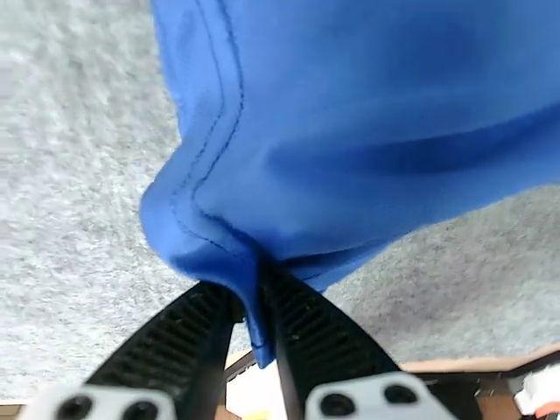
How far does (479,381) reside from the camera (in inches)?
11.98

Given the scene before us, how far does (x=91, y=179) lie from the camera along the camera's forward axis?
0.149 meters

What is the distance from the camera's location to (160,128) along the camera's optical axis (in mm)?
137

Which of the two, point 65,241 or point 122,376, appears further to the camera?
point 65,241

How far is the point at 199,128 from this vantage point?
4.55 inches

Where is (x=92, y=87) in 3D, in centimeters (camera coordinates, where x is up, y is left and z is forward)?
(3.7, 5.6, 12.5)

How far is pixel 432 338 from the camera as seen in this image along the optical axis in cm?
25.9

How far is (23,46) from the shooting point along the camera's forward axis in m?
0.115

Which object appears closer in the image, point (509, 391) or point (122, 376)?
point (122, 376)

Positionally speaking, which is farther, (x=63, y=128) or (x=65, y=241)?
(x=65, y=241)

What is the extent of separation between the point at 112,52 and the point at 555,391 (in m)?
0.351

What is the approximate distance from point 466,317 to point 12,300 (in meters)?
0.255

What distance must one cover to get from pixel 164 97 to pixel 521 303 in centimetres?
23.5

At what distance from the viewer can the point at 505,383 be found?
0.309m

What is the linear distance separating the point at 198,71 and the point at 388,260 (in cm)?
13.4

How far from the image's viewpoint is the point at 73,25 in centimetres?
11.3

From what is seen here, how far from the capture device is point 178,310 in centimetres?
10.2

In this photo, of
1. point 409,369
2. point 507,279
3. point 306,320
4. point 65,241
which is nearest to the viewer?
point 306,320

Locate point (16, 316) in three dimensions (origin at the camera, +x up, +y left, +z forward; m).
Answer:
(-0.059, 0.134, 0.211)

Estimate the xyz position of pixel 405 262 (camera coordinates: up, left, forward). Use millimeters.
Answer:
(-29, -68, 200)

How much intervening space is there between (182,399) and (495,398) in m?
0.337

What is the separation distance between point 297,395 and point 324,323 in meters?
0.024

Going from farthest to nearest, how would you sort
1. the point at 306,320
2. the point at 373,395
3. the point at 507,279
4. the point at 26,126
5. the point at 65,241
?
the point at 507,279 > the point at 65,241 > the point at 26,126 > the point at 306,320 > the point at 373,395
